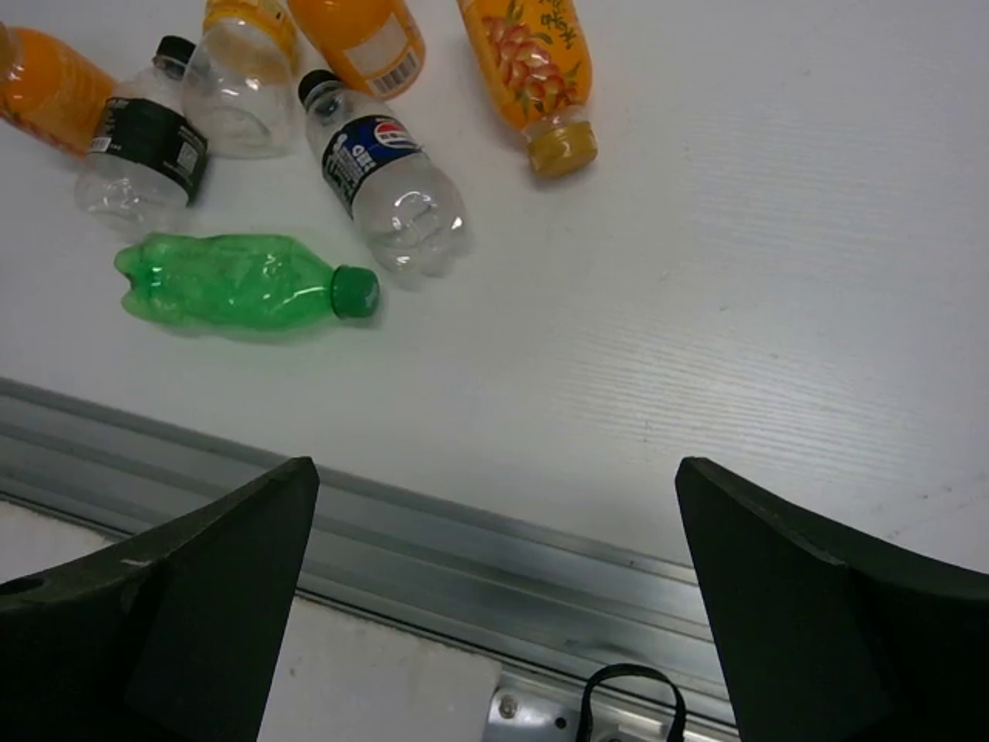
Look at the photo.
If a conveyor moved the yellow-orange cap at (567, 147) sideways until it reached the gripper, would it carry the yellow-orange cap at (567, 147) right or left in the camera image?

left

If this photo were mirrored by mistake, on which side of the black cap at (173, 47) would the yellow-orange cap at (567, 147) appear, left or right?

left

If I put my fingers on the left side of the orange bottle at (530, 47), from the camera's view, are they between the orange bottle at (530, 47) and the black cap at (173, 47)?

yes

